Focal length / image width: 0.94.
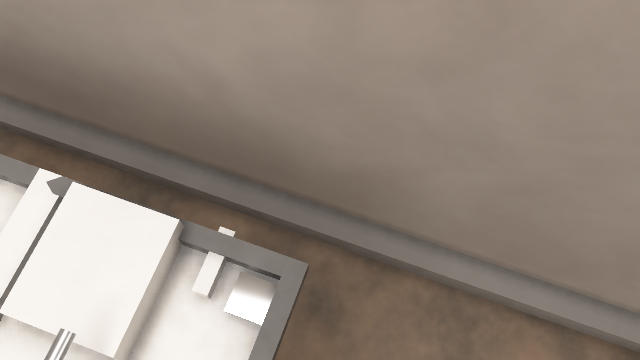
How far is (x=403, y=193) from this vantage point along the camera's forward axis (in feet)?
4.874

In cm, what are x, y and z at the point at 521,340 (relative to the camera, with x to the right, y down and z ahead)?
(56.7, 45.1, 169.8)

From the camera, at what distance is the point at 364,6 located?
91.4 cm

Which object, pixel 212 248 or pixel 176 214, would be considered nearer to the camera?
pixel 212 248

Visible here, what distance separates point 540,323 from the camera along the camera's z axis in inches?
67.55

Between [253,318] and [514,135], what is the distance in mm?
572

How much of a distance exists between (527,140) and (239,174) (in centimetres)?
93.3

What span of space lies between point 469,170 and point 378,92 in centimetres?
28.7

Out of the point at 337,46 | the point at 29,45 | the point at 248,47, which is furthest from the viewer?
the point at 29,45

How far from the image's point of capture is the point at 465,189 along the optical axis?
1.345 m

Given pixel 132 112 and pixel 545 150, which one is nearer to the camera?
pixel 545 150

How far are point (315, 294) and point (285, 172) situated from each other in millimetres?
377

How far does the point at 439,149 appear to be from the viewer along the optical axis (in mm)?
1225

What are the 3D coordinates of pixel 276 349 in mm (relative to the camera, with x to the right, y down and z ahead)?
(-59, 229, 817)

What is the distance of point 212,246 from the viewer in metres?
0.867

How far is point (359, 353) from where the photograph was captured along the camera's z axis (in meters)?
1.684

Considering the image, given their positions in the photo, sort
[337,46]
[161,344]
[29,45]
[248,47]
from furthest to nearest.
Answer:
[29,45] > [248,47] > [337,46] > [161,344]

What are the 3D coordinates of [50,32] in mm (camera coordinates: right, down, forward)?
(-616, -337, 1380)

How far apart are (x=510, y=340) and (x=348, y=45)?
3.535 ft

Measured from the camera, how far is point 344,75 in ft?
3.623

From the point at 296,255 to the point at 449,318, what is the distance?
477mm

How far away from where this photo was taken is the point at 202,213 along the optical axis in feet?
6.058

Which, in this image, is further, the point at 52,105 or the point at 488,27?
the point at 52,105
